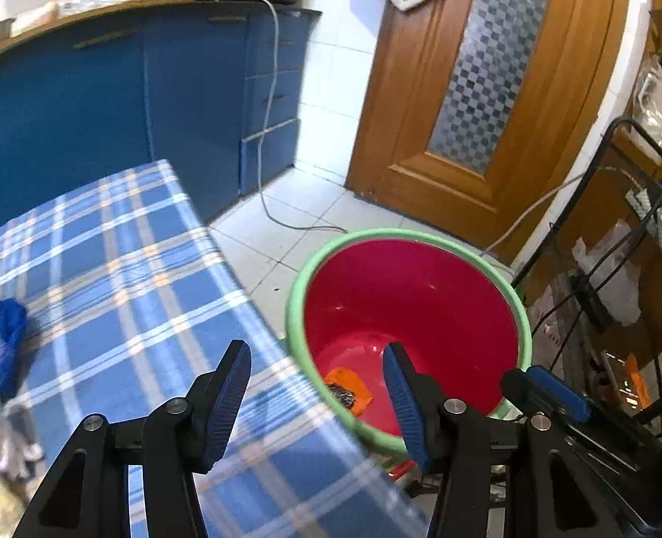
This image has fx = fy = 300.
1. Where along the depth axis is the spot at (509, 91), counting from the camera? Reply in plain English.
The depth is 80.0 centimetres.
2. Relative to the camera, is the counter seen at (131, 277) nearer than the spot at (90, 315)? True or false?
False
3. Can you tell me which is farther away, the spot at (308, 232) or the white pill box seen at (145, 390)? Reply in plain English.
This photo doesn't show any white pill box.
